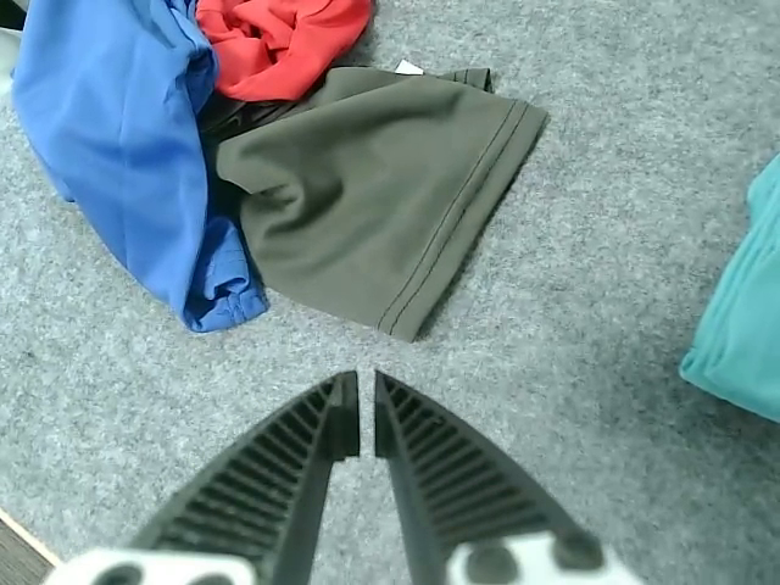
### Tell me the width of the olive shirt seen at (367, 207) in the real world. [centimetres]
13.5 centimetres

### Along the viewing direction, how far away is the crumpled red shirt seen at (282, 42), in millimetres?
303 millimetres

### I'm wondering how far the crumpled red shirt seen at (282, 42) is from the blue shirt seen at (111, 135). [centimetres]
10.3 centimetres

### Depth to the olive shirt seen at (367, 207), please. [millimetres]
293 millimetres

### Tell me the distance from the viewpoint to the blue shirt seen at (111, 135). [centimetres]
27.7 centimetres

